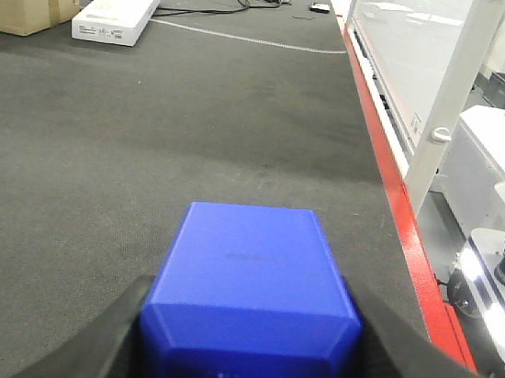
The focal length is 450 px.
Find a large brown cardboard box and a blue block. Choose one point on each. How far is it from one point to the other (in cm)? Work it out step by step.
Large brown cardboard box: pixel (21, 13), depth ≈ 97.6 cm
Blue block: pixel (249, 316), depth ≈ 9.0 cm
Offset in the image plane ≈ 64.1 cm
Depth offset = 97.6 - 9.0 = 88.6 cm
Total distance = √(offset in the image plane² + depth offset²) = √(64.1² + 88.6²) = 109.4 cm
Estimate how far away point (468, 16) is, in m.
0.56
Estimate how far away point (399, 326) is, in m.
0.10
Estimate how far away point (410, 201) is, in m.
0.69
